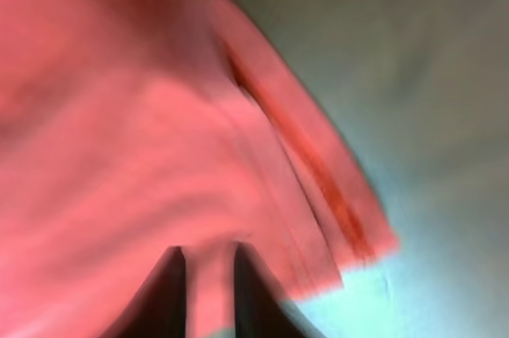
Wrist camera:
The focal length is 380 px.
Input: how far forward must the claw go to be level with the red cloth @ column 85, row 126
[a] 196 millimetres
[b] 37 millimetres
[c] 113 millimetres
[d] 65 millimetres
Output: [d]
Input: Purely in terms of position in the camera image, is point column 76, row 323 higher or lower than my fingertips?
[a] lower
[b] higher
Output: [a]
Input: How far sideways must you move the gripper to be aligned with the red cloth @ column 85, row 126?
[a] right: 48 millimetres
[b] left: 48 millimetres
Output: [b]
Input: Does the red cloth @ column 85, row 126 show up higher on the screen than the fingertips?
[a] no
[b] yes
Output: [b]
